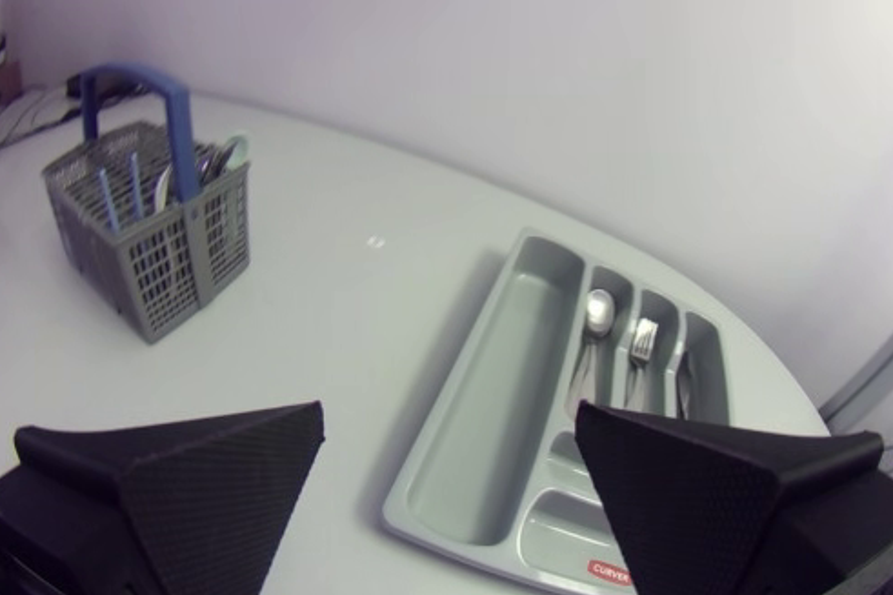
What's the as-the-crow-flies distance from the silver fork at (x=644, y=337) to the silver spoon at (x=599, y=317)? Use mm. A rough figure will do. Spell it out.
Sixty-six millimetres.
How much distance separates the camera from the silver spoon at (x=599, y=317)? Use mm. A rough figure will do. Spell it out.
Four hundred forty-four millimetres.
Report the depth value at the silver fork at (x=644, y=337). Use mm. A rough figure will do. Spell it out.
Four hundred fifty millimetres.
